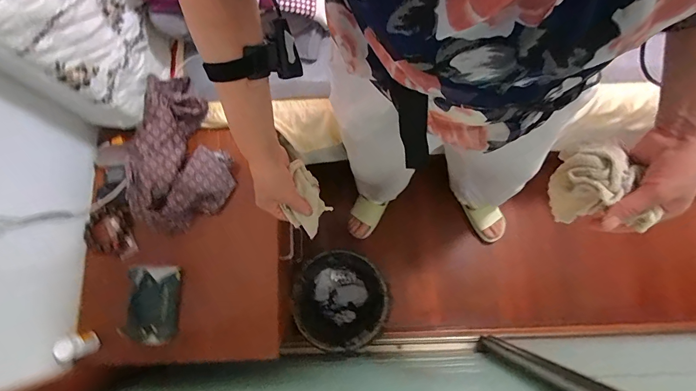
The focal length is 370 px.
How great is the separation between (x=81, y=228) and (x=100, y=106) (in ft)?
0.84

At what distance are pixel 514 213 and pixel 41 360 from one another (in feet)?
4.49

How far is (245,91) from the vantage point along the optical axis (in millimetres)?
425

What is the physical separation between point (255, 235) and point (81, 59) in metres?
0.51

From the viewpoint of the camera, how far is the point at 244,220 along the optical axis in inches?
36.51

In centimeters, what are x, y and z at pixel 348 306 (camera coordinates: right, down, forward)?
(0.2, 34.5, 113.6)

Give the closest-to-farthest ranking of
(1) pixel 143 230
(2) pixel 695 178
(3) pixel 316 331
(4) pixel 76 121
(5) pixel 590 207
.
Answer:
(2) pixel 695 178 → (5) pixel 590 207 → (4) pixel 76 121 → (1) pixel 143 230 → (3) pixel 316 331

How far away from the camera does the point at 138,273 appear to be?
71.1cm

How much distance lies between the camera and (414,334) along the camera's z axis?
1090 mm

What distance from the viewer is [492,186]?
0.90 m

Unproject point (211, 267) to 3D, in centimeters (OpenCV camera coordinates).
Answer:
(-33.5, 17.7, 90.1)

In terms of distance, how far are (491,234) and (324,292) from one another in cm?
55.9

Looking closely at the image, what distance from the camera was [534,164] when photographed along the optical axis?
2.834 ft

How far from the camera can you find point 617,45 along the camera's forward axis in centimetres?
23.0

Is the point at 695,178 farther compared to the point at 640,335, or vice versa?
the point at 640,335

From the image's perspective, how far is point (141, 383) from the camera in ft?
2.29

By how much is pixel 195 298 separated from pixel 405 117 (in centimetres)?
71.0

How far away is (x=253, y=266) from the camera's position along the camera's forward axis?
951 millimetres

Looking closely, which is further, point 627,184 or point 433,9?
point 627,184

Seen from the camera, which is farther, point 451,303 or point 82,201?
point 451,303

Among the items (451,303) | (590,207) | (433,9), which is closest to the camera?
(433,9)

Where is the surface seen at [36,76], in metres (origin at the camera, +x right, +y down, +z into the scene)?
(-0.504, -0.193, 0.594)

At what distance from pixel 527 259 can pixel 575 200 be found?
3.444 feet
